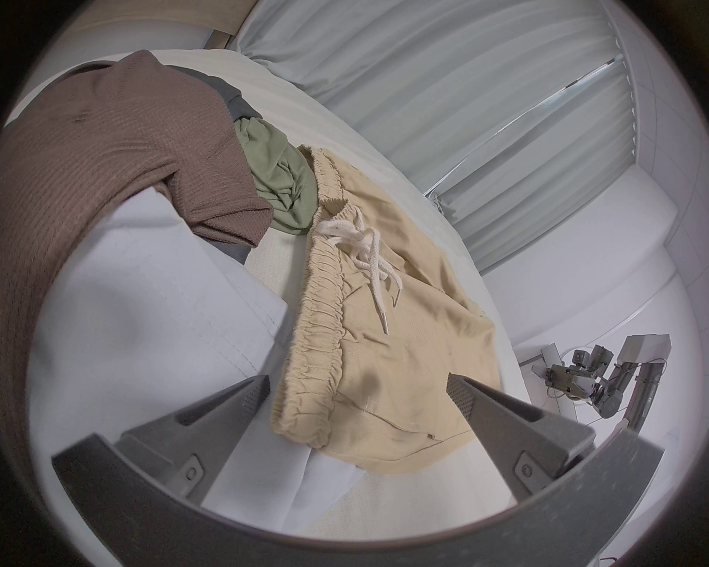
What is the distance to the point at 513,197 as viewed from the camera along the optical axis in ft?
3.945

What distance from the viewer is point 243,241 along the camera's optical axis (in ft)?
0.372

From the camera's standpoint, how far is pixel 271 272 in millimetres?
133

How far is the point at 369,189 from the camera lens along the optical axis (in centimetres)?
19.9

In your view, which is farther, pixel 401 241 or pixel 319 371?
pixel 401 241

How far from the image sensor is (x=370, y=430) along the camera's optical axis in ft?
0.305

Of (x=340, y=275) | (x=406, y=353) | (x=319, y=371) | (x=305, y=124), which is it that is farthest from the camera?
(x=305, y=124)

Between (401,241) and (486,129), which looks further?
(486,129)

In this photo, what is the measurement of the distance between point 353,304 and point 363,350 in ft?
0.115

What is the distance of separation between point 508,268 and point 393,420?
2.376 metres

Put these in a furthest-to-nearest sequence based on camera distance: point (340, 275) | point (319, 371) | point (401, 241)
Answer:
point (401, 241)
point (340, 275)
point (319, 371)

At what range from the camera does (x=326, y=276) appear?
137 mm

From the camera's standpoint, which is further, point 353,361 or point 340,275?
point 340,275

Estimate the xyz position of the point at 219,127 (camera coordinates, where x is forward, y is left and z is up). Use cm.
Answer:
(9.2, 9.4, 10.9)

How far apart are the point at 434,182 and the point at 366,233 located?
131.6cm

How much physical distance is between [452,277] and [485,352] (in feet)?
0.654

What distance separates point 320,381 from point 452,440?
0.185 meters

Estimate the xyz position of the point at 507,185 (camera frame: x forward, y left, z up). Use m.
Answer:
(1.109, -1.158, 0.748)

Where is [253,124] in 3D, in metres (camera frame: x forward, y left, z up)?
(0.130, 0.092, 0.145)

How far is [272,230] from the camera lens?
0.151 m

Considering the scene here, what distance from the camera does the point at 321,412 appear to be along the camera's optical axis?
0.080 m

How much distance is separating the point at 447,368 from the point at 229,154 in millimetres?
325

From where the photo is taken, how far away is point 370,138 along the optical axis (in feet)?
3.031
